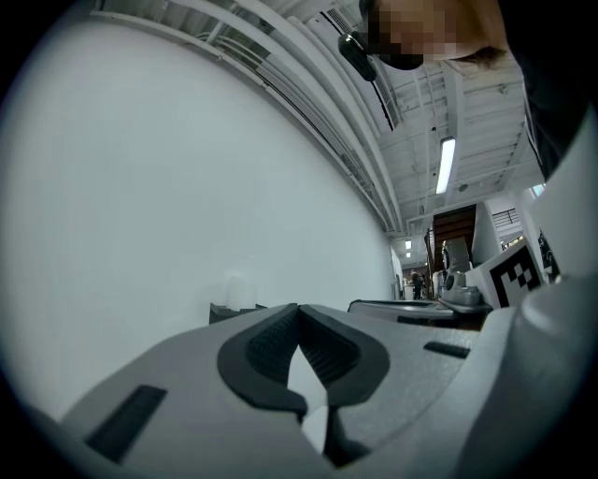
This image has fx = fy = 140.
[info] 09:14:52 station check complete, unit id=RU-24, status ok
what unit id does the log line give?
the unit id is RU-24.
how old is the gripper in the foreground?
i can't tell how old the gripper is just from the photo.
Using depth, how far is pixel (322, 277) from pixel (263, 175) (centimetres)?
Straight line: 69.5 centimeters.
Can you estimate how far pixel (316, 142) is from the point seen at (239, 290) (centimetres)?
Approximately 154.0 centimeters.
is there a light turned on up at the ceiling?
yes, there's a bright light on up there.
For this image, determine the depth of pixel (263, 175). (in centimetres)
67.8 centimeters or so.
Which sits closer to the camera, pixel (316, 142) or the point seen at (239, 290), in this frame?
The point seen at (239, 290) is closer.
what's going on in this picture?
it's a fisheye view from a gripper with dark jaws, with a big white wall on the left, a white ceiling with beams and pipes, part of a person at the top with their face blurred, and a black and white marker and some equipment on the right.
